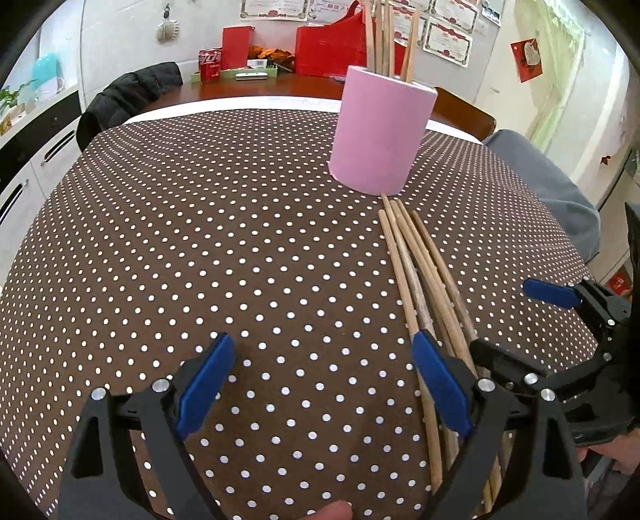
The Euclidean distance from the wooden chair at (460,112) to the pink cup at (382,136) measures 87.0 cm.
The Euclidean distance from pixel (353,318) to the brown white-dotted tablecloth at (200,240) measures 11.5 cm.
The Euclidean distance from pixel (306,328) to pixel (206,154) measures 21.9 cm.
